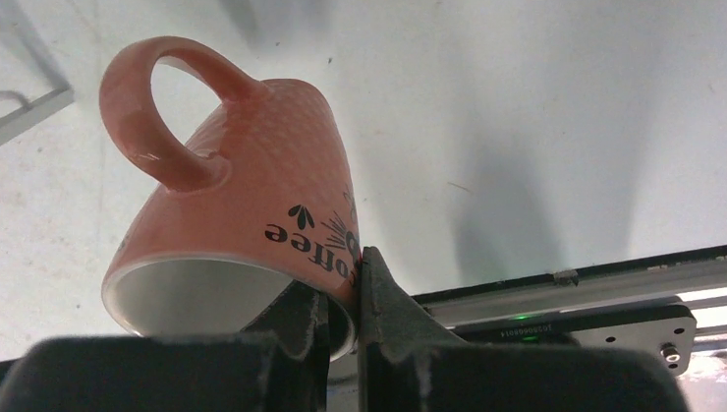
Seen from the camera, pixel 94,259 lies at a depth of 11.2 inches.
In this image, the depth of pixel 709,11 is roughly 7.0 inches.
Looking through the camera, pixel 430,37 is about 7.4 inches away.
From the camera's viewpoint, the farther of pixel 268,153 and pixel 635,186 is pixel 635,186.
By my estimate, pixel 487,243 is 10.1 inches from the camera.
In this image, the depth of pixel 618,338 is roughly 11.3 inches.
